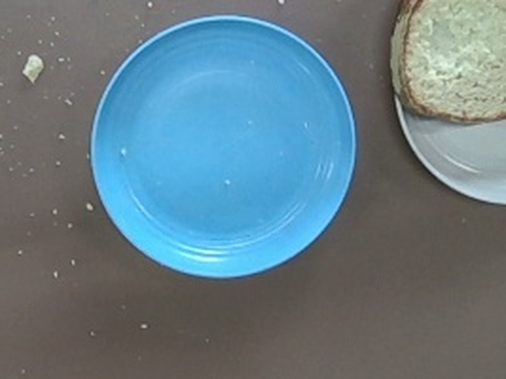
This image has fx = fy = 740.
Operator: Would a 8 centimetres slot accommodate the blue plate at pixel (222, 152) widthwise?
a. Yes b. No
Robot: b
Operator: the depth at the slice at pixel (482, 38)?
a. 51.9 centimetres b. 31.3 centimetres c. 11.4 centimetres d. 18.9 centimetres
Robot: a
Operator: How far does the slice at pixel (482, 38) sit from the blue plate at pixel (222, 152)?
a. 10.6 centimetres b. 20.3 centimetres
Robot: b
